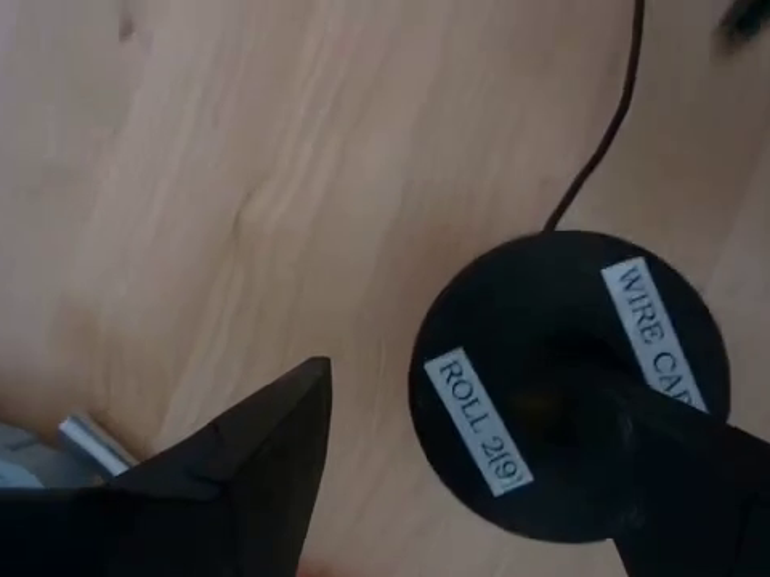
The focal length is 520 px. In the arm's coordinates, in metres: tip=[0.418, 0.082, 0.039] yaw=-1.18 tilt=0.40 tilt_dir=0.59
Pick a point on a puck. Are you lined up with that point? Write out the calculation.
Puck: pixel (570, 385)
Where the gripper would land: (452, 378)
Offset right in the image ≈ 0.024 m
Offset up in the image ≈ 0.000 m
Image right, in the arm's axes = (cos(yaw), sin(yaw)) = (cos(-1.18), sin(-1.18)) = (0.381, -0.925)
Image up, in the arm's axes = (-sin(yaw), cos(yaw)) = (0.925, 0.381)
Move = offset right × image right + offset up × image up = 0.024 × (0.381, -0.925) + 0.000 × (0.925, 0.381) = (0.009, -0.022) m
Target = tip + move = (0.418, 0.082) + (0.009, -0.022) = (0.427, 0.060) m
Length of the move = √(0.009² + (-0.022)²) = 0.024 m
Lined up (within 0.02 m)? 0.024 ≥ 0.02, so no
